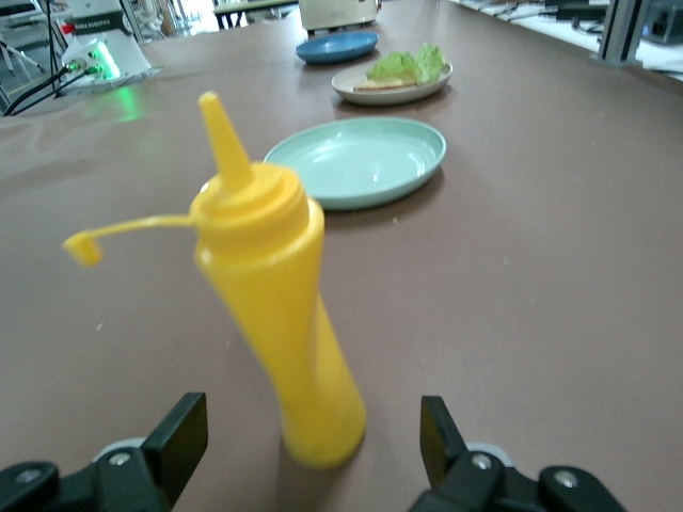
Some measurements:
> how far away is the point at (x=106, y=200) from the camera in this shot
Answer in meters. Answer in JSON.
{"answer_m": 0.494}
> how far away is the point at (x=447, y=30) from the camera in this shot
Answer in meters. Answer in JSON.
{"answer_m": 1.039}
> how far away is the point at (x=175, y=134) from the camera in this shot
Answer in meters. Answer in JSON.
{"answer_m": 0.651}
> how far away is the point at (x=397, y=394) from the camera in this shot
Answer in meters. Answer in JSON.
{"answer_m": 0.233}
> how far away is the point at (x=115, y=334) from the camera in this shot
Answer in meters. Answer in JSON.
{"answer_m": 0.303}
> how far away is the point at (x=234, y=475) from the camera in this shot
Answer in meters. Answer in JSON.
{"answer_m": 0.205}
